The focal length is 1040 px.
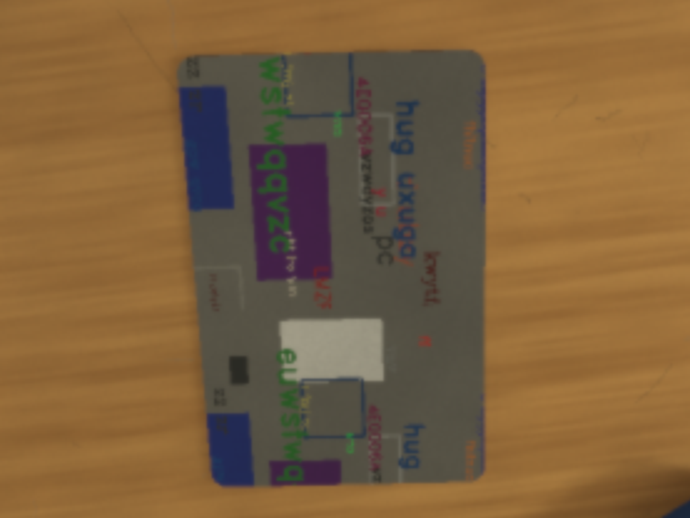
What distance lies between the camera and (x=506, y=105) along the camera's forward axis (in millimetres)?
182

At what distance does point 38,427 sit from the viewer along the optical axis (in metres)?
0.209

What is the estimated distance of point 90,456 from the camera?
0.692 feet

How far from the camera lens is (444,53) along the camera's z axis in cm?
17.9

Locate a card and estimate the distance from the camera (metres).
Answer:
[340,265], 0.194 metres

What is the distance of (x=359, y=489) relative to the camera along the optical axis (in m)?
0.211

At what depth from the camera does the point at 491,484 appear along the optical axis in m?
0.209

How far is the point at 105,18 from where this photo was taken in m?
0.180
